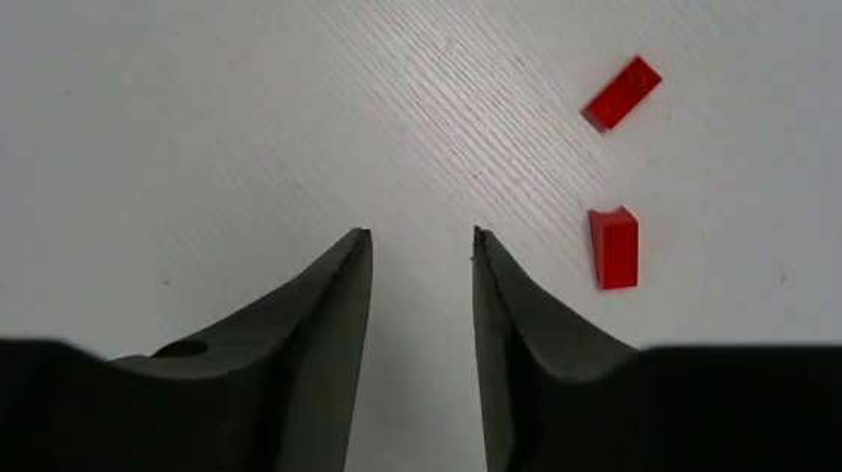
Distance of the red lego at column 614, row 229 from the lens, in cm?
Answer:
approximately 25.5 cm
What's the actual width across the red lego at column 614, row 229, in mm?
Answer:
approximately 19 mm
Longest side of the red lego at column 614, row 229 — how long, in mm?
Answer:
approximately 34 mm
